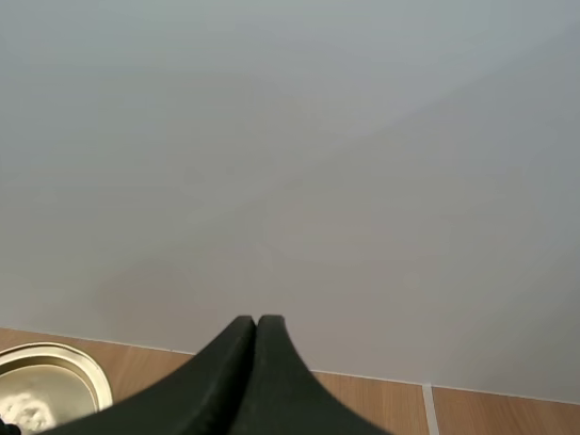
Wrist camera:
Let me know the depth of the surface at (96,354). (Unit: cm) About 55.9 centimetres
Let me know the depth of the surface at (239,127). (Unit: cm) About 37.0 centimetres
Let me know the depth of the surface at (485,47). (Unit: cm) About 30.5 centimetres
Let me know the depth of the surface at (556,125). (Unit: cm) About 33.0 centimetres
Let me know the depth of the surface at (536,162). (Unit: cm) About 34.9 centimetres
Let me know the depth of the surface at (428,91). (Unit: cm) About 32.9 centimetres
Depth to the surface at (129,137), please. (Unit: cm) About 39.1 centimetres
